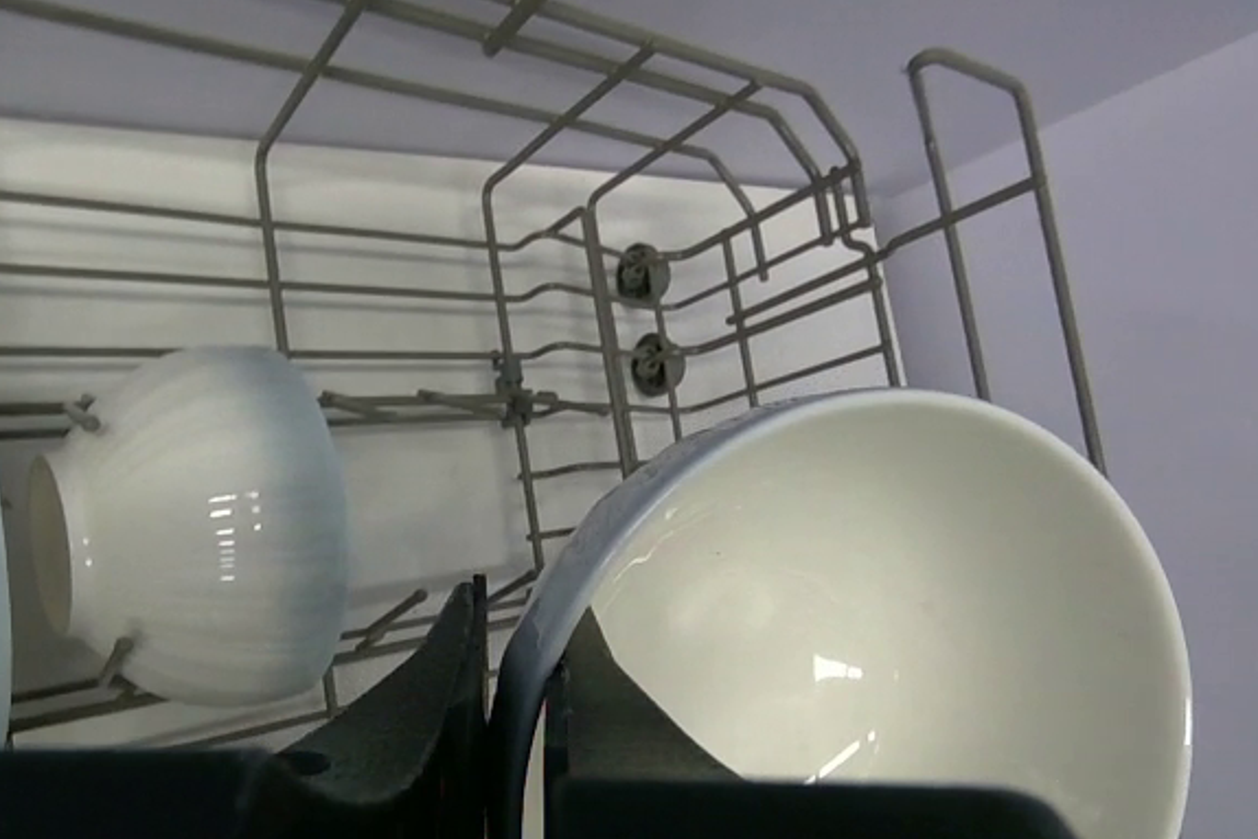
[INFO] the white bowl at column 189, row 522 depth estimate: 22.6 cm
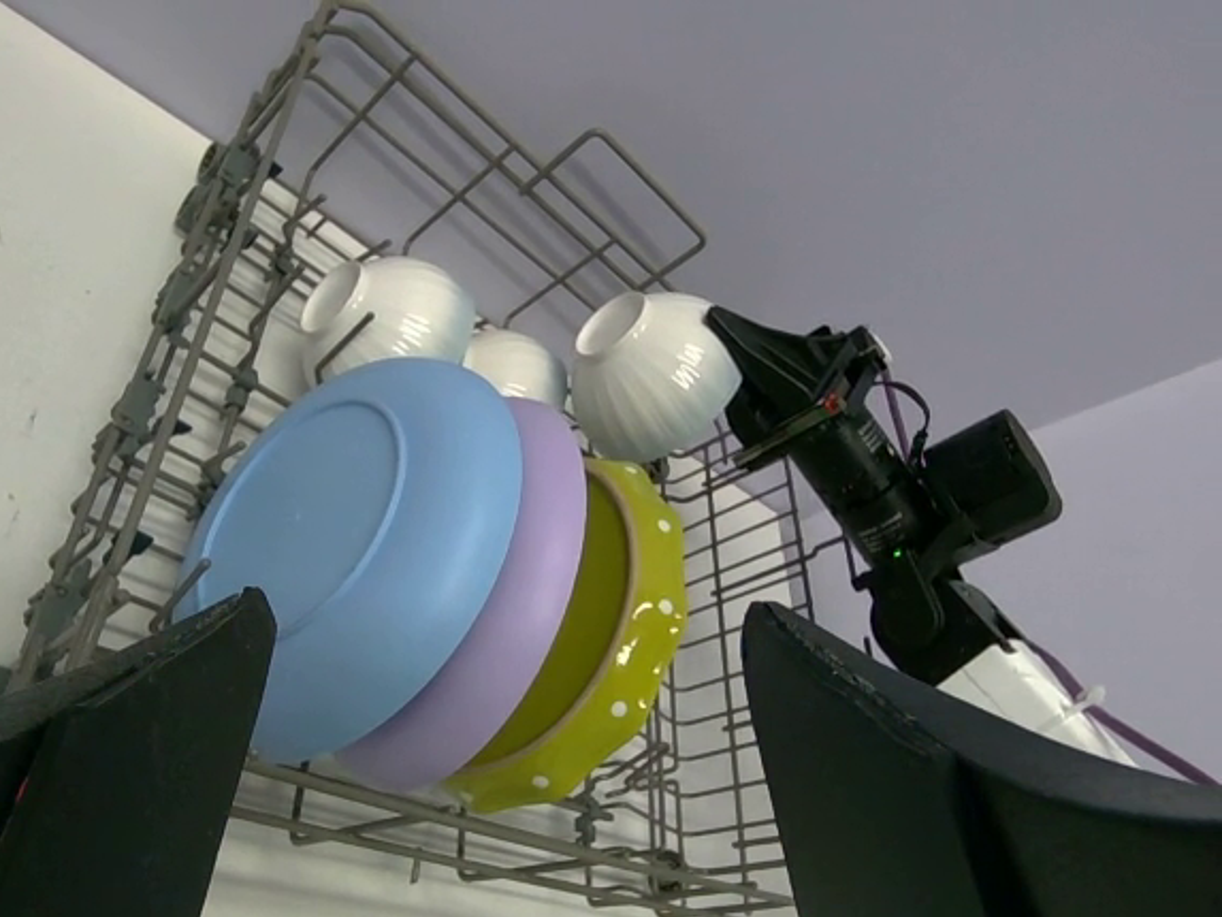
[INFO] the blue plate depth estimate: 33.3 cm
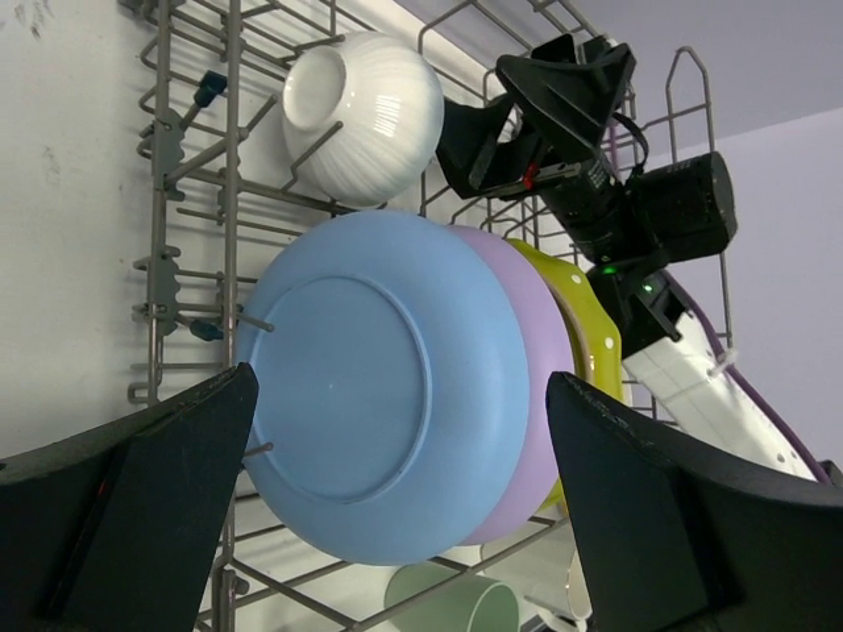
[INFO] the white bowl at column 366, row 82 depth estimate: 32.4 cm
